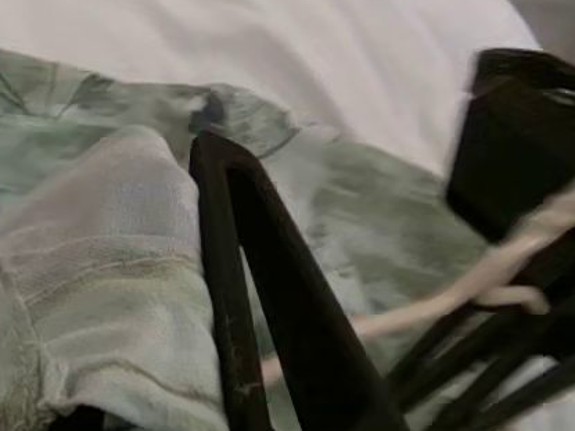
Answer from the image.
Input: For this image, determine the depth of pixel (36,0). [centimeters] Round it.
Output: 42
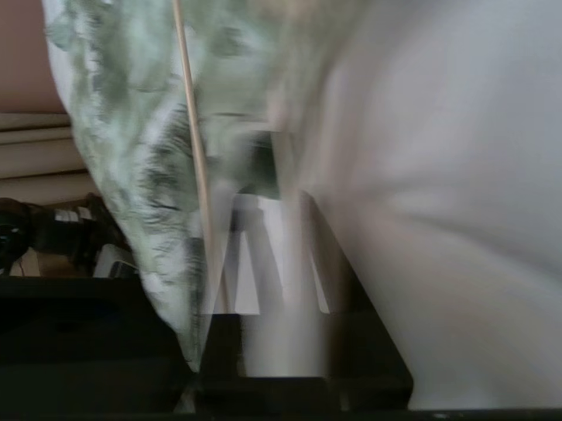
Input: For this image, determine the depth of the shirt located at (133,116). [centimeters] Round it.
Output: 29
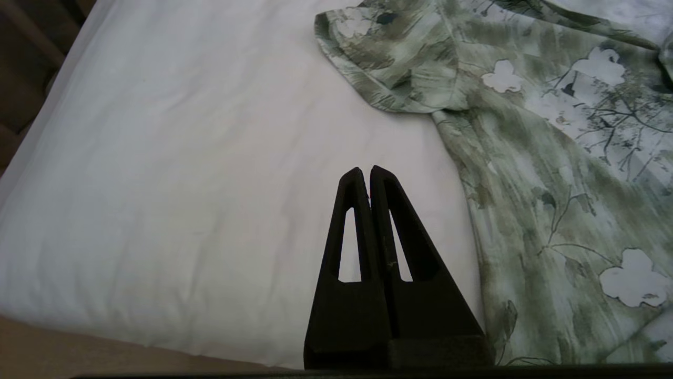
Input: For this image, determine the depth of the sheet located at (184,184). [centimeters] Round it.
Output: 30
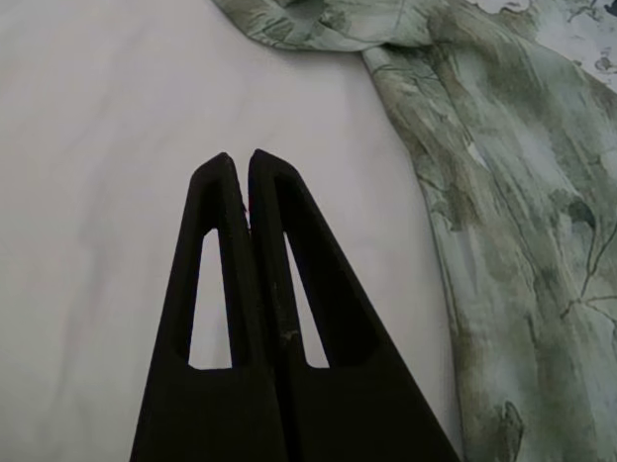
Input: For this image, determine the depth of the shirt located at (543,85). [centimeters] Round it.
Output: 33
